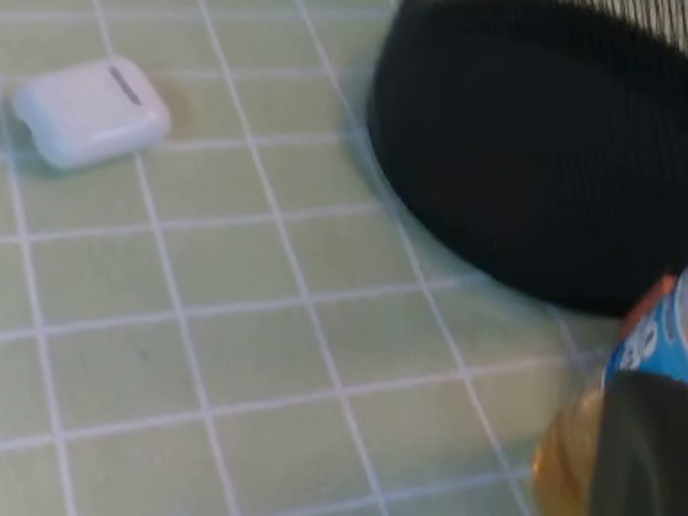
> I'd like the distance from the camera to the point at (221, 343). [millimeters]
Roughly 376mm
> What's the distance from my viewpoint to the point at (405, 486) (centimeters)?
Roughly 36.0cm
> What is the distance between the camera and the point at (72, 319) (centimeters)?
Roughly 36.6cm
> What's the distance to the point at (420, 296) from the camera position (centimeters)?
Roughly 41.3cm
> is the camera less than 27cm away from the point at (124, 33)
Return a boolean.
False
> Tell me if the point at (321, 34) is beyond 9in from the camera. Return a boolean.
True
